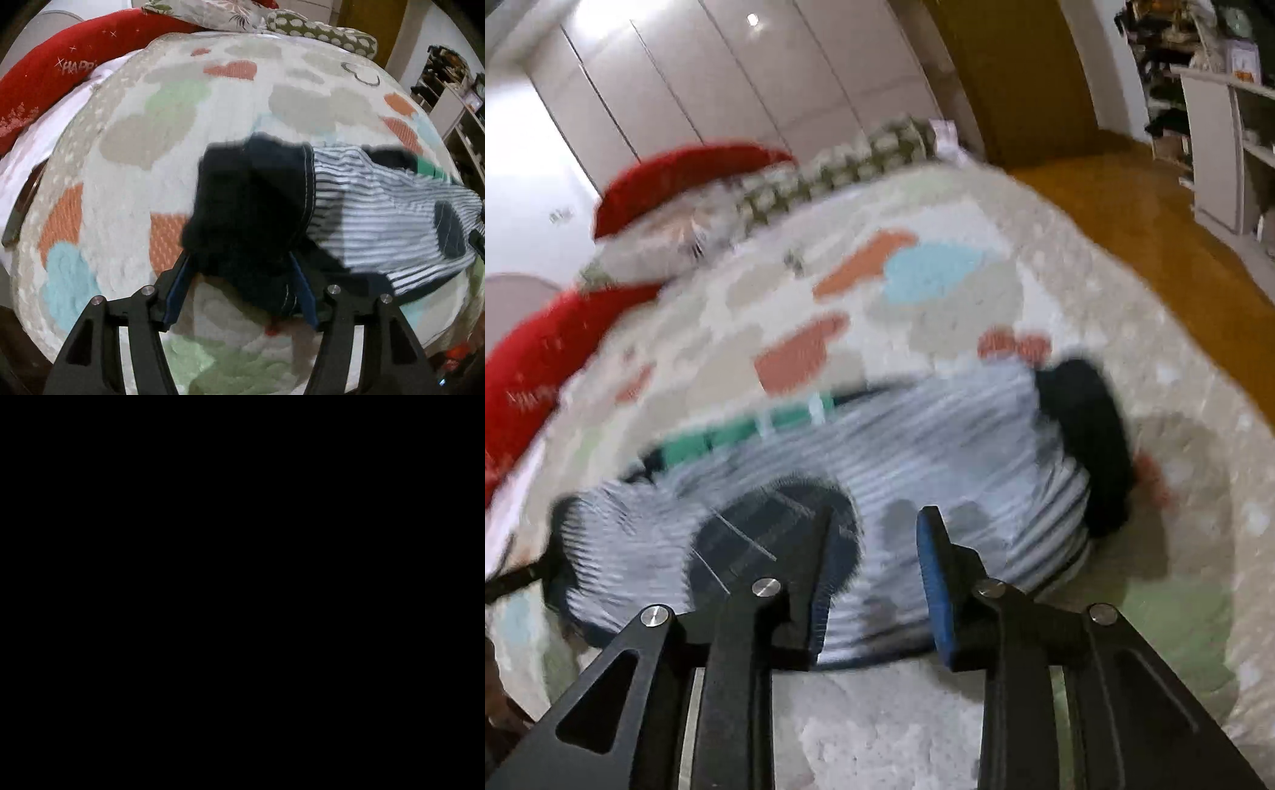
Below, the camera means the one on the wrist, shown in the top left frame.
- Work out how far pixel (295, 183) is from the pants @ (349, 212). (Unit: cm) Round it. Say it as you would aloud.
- five centimetres
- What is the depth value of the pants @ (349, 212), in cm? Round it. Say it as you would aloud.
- twelve centimetres
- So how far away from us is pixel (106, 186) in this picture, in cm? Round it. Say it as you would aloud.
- fifteen centimetres
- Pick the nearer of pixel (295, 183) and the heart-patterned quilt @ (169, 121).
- pixel (295, 183)
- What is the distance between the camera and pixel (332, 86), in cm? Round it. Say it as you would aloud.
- twenty-four centimetres
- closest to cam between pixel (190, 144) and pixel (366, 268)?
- pixel (366, 268)
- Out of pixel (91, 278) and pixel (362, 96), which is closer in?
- pixel (91, 278)
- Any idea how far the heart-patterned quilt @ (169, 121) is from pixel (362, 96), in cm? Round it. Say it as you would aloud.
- thirty-two centimetres
